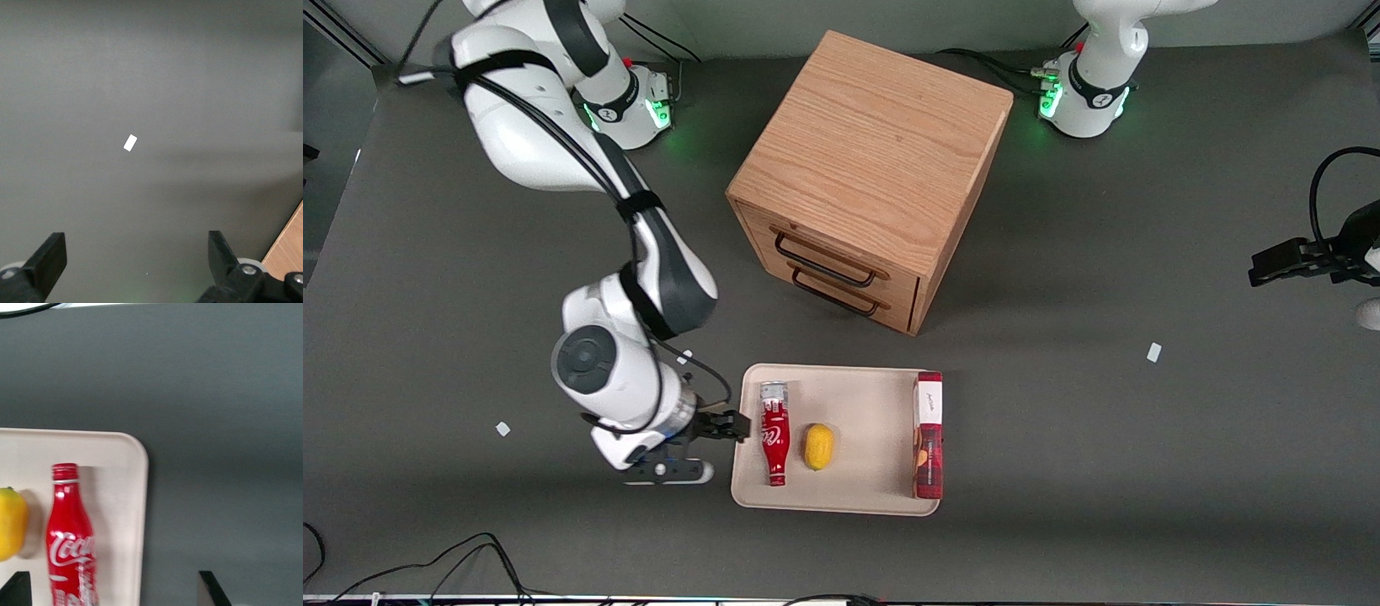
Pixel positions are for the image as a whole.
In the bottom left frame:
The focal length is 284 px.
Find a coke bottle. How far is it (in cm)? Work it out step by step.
Pixel: (72, 552)
Edges: (47, 555), (94, 551)
Size in the image = √((94 - 47)² + (555 - 551)²) = 47 px
Actual size ≈ 4.8 cm
Depth = focal length · actual size / size in the image = 284 · 4.8 / 47 = 29.0 cm
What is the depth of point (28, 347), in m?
0.344
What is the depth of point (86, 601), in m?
0.292
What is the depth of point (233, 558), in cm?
31.5
